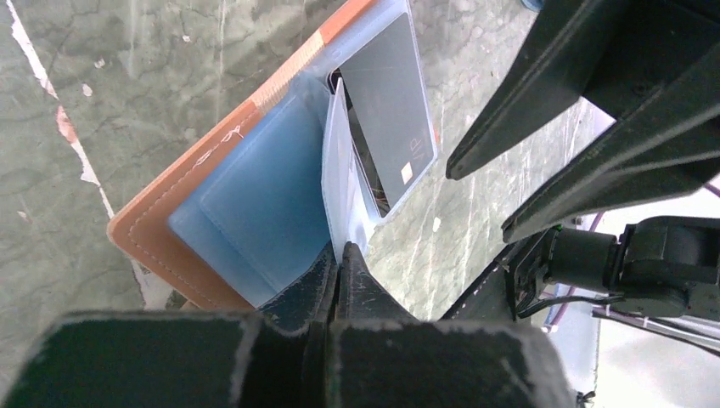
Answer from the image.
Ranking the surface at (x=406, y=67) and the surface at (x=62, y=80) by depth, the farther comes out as the surface at (x=406, y=67).
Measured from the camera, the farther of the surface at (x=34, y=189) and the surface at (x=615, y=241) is the surface at (x=615, y=241).
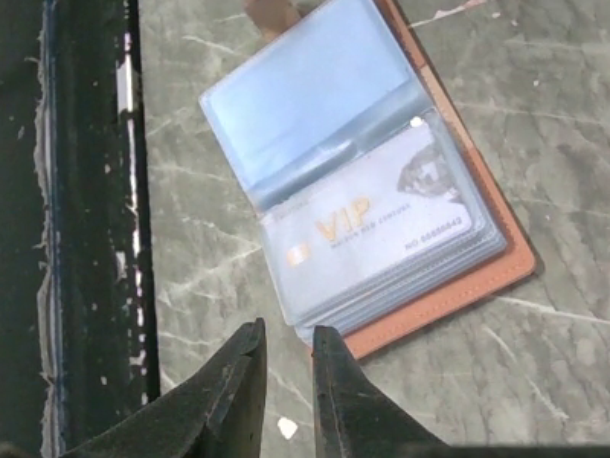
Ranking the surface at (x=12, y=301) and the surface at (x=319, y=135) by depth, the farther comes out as the surface at (x=12, y=301).
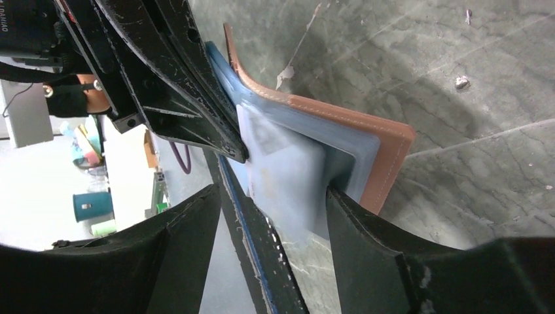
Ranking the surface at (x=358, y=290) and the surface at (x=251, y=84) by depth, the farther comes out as the surface at (x=251, y=84).
